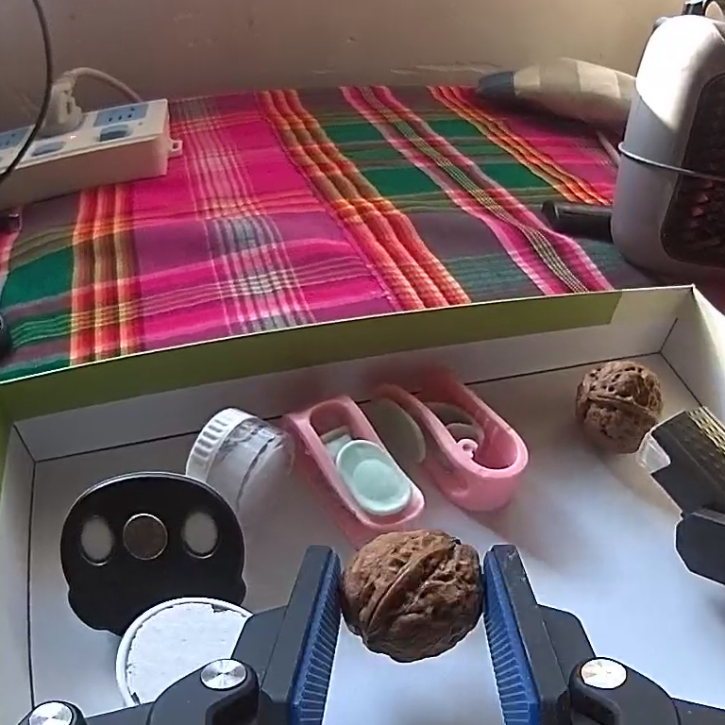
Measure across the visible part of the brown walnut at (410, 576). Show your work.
True span ≈ 2.6 cm
Endpoints: (407, 530), (416, 661)
Span in pixels = √((416 − 407)² + (661 − 530)²) = 131 px
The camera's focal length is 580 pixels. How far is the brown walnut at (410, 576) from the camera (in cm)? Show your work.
Distance = focal length × true span / span in pixels = 580 × 2.6 / 131 = 11.5 cm
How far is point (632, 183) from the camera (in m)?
0.24
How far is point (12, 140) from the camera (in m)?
0.27
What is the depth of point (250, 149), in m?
0.32
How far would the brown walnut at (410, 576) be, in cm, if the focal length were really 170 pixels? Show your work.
Distance = focal length × true span / span in pixels = 170 × 2.6 / 131 = 3.4 cm
